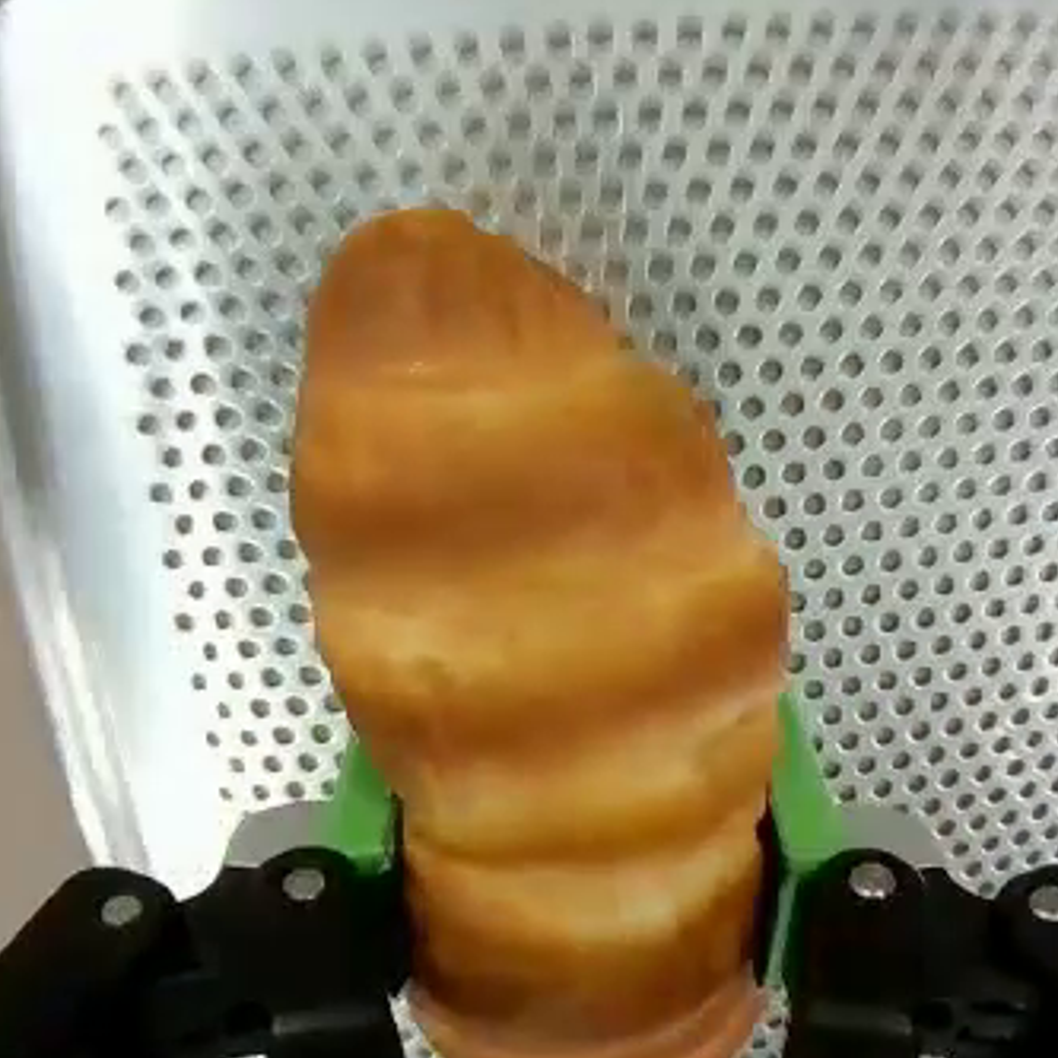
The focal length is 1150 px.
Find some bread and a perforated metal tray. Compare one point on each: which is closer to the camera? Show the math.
Bread: pixel (544, 579), depth ≈ 10.6 cm
Perforated metal tray: pixel (1002, 189), depth ≈ 20.9 cm
Comparison: 10.6 < 20.9
Closer to the camera: bread
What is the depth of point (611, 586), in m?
0.106
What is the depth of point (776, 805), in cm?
11.6
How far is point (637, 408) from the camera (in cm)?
11.3
